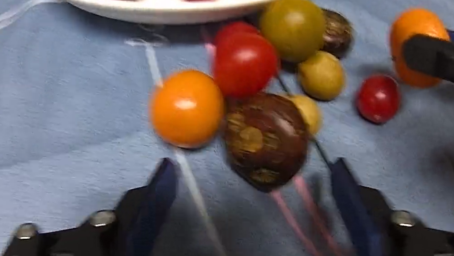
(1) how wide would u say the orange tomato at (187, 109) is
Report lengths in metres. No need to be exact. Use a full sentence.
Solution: Side to side, the width of the orange tomato at (187, 109) is about 0.03 metres.
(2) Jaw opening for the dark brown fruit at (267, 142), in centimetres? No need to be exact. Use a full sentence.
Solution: The width across the dark brown fruit at (267, 142) works out to 4 centimetres.
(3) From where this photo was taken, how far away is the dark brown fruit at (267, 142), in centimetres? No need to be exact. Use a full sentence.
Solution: The dark brown fruit at (267, 142) appears at a camera distance of 12 centimetres.
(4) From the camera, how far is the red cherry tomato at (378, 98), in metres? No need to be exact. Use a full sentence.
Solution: The camera is separated from the red cherry tomato at (378, 98) by 0.15 metres.
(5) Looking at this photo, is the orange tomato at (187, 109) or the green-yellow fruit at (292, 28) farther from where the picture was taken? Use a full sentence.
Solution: Between the green-yellow fruit at (292, 28) and the orange tomato at (187, 109), the one that lies farther from the camera is the green-yellow fruit.
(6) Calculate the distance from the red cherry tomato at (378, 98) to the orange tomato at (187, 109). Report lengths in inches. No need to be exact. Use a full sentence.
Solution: The estimated distance from the orange tomato at (187, 109) to the red cherry tomato at (378, 98) is 4 inches.
